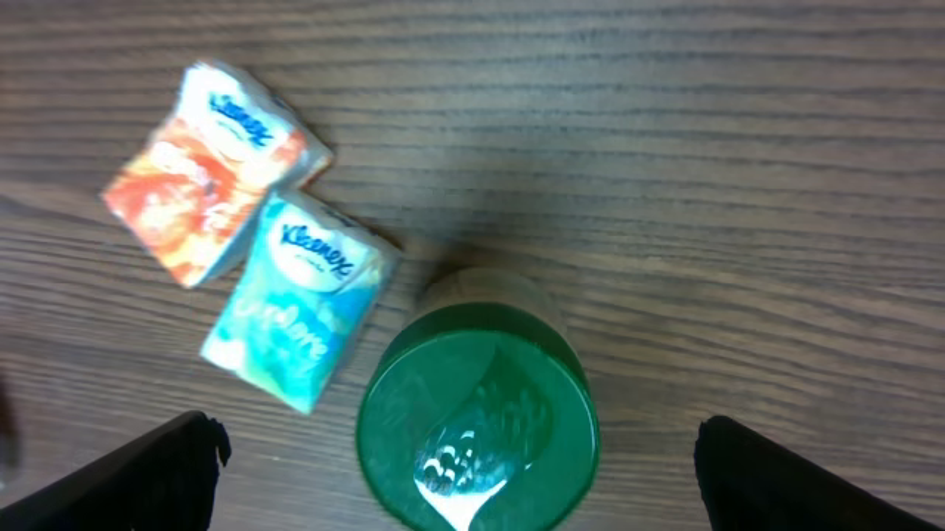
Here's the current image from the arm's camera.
[request] Hauling the orange pack located at column 231, row 149 over to the green lid located at column 480, row 437, which side of the orange pack located at column 231, row 149 is the leading side, left or right? Format: JSON
[reply] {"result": "right"}
[request] Suppose a straight sweep across the picture passes the green lid located at column 480, row 437 and then the orange pack located at column 231, row 149. Does it end on the left or right side? Format: JSON
[reply] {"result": "left"}
[request] Mirror this picture across its horizontal midline: is the teal tissue pack located at column 319, row 266 now right or left of centre? Format: JSON
[reply] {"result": "left"}
[request] Would a gripper entering from the left border of the photo reach the teal tissue pack located at column 319, row 266 sooner than one entering from the right border? Format: JSON
[reply] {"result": "yes"}
